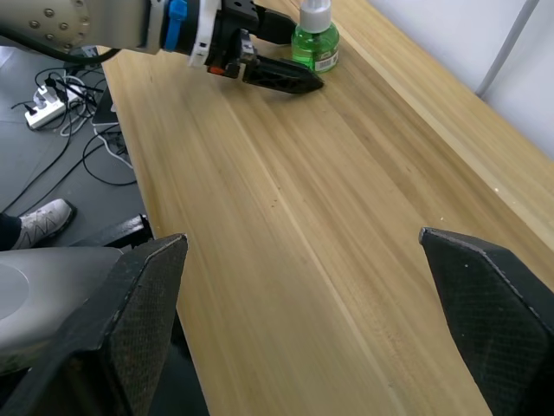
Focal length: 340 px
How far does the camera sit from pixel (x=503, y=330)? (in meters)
Around 0.067 m.
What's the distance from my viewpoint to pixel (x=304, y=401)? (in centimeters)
Its depth is about 22.5 cm.
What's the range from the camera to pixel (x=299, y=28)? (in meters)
Pixel (x=299, y=28) sits about 0.332 m away.
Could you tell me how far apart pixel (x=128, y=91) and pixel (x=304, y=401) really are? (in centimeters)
About 37.7 cm.
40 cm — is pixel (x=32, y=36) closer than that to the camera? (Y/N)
Y.
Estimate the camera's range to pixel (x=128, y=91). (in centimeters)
About 40.3 cm from the camera.
